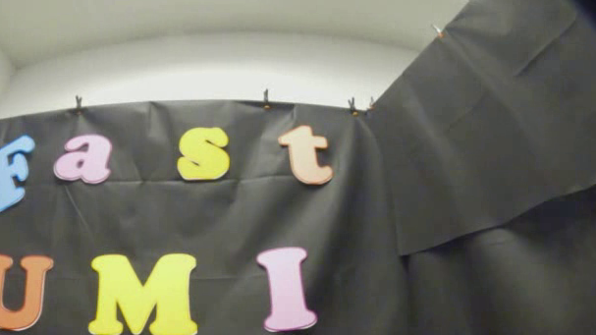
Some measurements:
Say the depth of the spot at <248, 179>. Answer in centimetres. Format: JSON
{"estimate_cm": 113.2}
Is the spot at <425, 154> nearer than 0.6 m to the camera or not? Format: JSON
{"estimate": false}
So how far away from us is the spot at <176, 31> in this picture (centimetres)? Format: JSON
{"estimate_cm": 184.3}
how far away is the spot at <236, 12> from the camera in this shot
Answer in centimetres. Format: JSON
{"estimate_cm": 186.1}
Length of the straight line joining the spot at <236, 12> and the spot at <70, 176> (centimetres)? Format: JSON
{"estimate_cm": 161.4}
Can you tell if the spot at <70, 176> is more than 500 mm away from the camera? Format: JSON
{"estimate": true}
